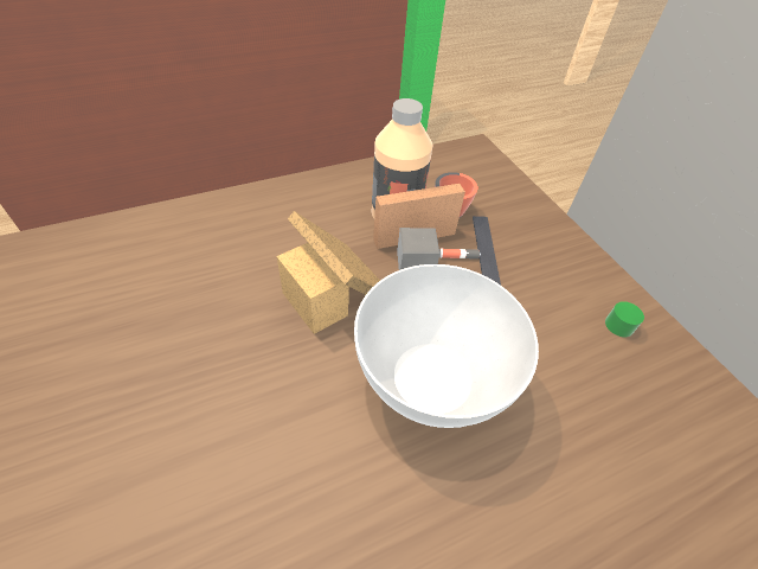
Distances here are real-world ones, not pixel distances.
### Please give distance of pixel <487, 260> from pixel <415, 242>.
0.094 m.

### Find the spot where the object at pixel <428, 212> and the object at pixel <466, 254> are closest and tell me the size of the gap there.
0.024 m.

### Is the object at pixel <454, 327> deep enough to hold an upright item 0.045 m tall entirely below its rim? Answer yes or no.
Yes.

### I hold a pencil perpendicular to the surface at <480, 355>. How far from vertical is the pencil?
52 deg.

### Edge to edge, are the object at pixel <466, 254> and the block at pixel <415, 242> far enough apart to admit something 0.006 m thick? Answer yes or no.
Yes.

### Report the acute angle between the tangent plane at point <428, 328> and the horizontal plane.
51 deg.

